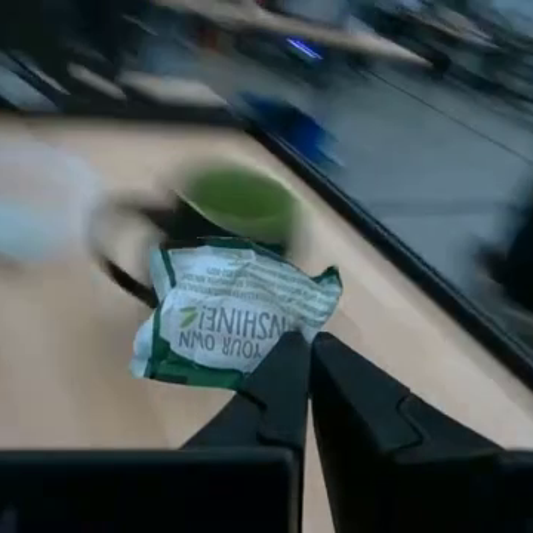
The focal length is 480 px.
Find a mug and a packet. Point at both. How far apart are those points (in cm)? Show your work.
Mug: pixel (231, 202), depth ≈ 33.7 cm
Packet: pixel (237, 298), depth ≈ 11.9 cm
Gap across the image ≈ 5.6 cm
Depth gap = 33.7 - 11.9 = 21.8 cm
Straight-line distance = √(gap across the image² + depth gap²) = √(5.6² + 21.8²) = 22.5 cm
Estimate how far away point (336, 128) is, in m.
3.658
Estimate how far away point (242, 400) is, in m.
0.072
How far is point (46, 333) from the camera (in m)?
0.304
